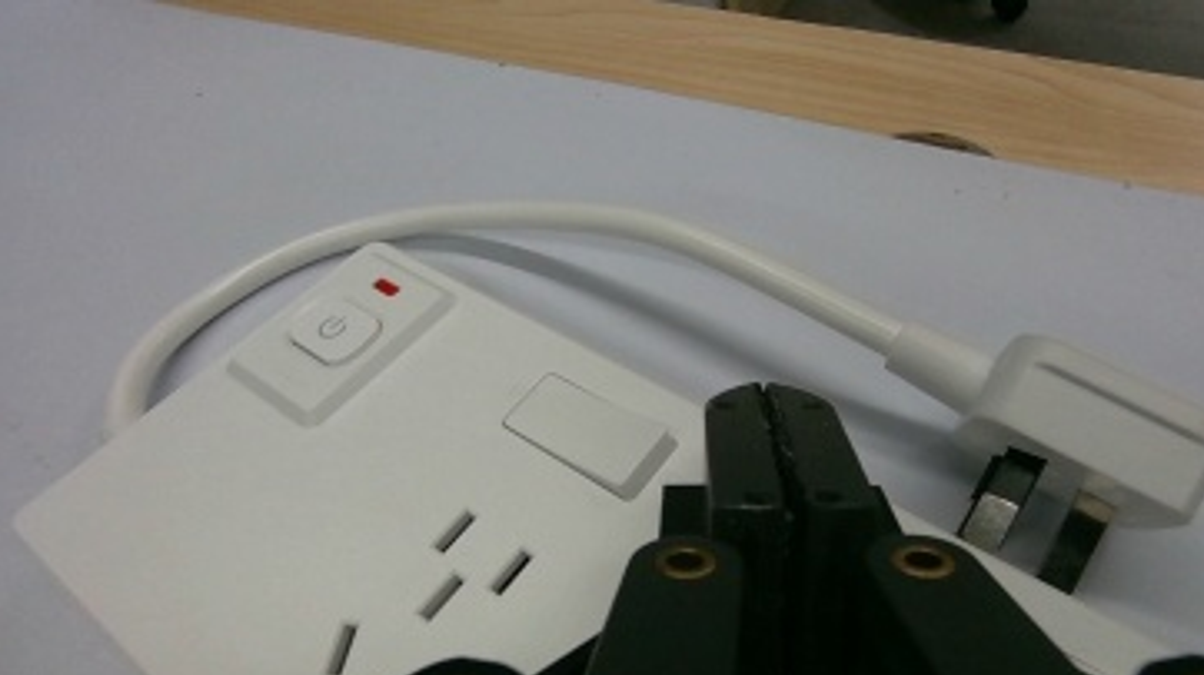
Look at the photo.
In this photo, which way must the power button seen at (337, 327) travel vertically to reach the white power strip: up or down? down
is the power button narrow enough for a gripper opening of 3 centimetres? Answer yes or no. Yes
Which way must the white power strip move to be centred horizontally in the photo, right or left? right
